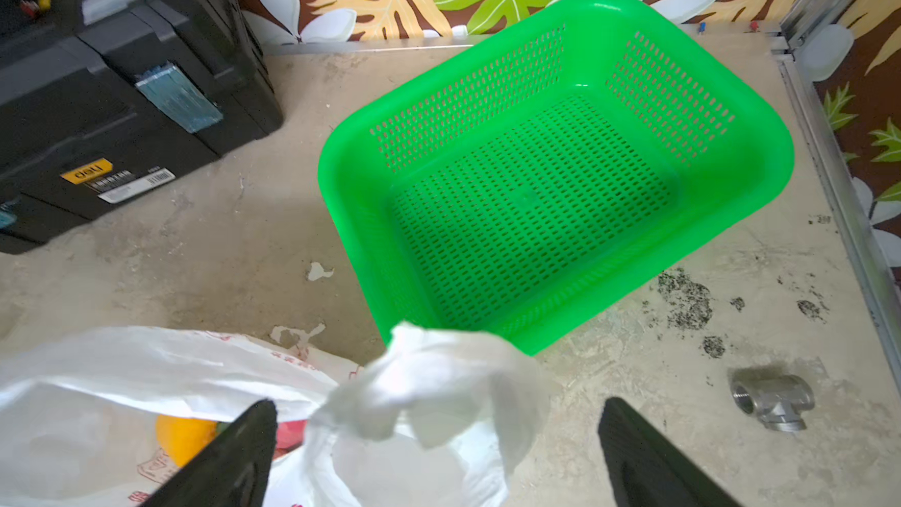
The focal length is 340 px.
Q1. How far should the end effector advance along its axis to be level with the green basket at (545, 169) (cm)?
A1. 32

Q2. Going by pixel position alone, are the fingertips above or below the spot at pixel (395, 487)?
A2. above

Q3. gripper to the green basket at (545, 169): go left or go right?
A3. right

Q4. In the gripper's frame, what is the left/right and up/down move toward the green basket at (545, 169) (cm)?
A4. right by 12, down by 4

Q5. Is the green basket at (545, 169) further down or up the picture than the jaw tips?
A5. up

